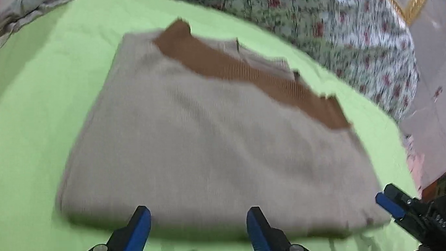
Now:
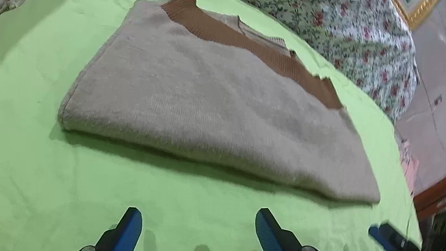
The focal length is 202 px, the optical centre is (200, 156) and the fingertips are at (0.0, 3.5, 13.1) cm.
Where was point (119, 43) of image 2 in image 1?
[110, 96]
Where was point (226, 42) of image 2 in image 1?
[227, 76]
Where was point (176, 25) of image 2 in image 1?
[171, 63]
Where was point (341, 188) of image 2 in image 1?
[354, 222]
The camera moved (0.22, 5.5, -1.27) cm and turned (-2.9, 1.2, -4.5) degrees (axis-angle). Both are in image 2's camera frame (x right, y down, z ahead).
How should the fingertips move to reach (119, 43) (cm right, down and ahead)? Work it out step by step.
Same point in image 1: (110, 96)
Lens distortion: too large to triangulate
Depth ≈ 19.3 cm
Right of the camera ≈ -9.4 cm
Down from the camera ≈ -13.1 cm
From the fingertips = (right, down, depth) - fingertips = (-9.4, -13.1, 19.3) - (0.0, 3.5, 13.1) = (-9.4, -16.6, 6.2) cm
Between the fingers? no
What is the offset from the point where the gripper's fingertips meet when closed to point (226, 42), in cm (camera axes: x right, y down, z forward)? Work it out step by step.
Same point in image 1: (227, 76)
Lens distortion: too large to triangulate
Depth ≈ 27.5 cm
Right of the camera ≈ 4.1 cm
Down from the camera ≈ -17.6 cm
From the fingertips = (right, down, depth) - fingertips = (4.1, -17.6, 27.5) - (0.0, 3.5, 13.1) = (4.1, -21.1, 14.4) cm
Between the fingers? no
